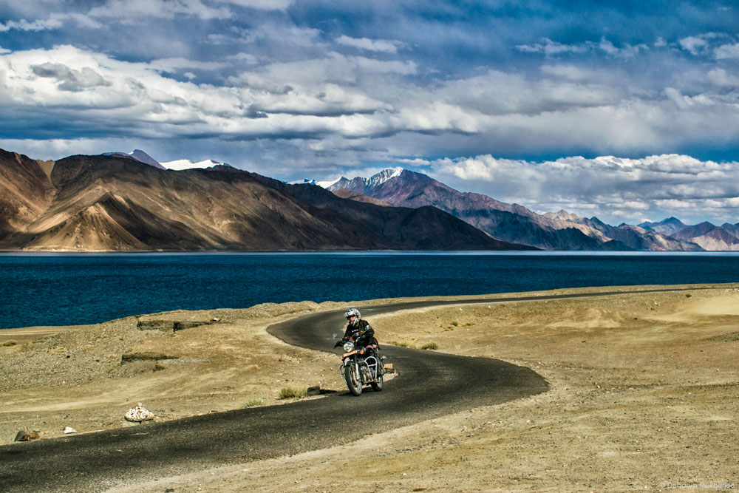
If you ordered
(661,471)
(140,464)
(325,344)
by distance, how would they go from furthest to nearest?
(325,344) > (140,464) > (661,471)

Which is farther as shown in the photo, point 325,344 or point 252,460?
point 325,344

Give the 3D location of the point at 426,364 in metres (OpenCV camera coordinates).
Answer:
(1.84, 3.77, 20.69)

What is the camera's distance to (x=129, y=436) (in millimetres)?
11383

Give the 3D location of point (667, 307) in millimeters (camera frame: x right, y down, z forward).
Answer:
(18628, 3832, 40312)

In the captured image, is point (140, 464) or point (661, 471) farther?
point (140, 464)

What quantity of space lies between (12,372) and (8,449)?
15.9 m

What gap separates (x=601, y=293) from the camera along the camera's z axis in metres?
49.8

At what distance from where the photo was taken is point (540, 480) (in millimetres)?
7805

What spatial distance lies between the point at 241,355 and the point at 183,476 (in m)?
15.3

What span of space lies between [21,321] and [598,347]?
41097 mm

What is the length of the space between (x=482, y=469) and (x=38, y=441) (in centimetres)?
768

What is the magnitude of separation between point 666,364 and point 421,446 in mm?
13434

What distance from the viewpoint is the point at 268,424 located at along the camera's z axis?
12.3 m

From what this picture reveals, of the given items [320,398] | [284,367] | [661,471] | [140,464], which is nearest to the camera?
[661,471]

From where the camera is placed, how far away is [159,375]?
2128cm

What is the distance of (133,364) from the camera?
2344 cm

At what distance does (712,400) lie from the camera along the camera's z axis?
12.7 metres

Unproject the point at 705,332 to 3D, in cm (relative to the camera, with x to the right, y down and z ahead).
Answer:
(1432, 369, 2752)

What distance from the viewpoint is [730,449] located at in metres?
8.77

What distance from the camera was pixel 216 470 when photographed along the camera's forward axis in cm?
937

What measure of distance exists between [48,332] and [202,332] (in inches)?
610

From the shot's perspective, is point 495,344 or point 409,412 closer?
point 409,412
